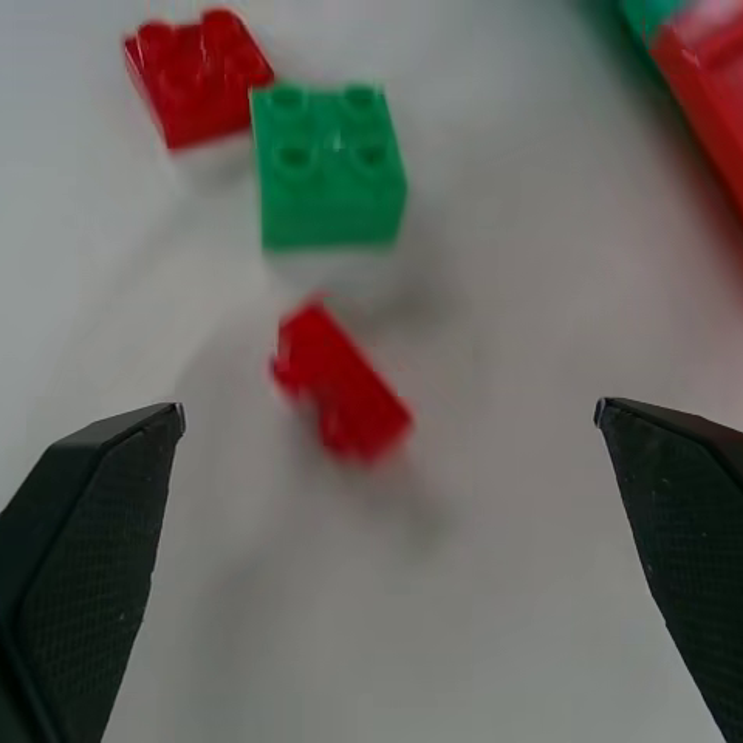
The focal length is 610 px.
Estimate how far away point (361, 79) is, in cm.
17.1
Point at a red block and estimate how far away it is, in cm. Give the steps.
Position in the image: (195, 73)
Edges: (147, 101), (256, 45)
Span in pixels = √((256 - 147)² + (101 - 45)²) = 123 px
Actual span ≈ 3.2 cm
Depth = focal length × actual span / span in pixels = 610 × 3.2 / 123 = 15.9 cm
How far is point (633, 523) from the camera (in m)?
0.092
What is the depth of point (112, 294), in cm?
13.8
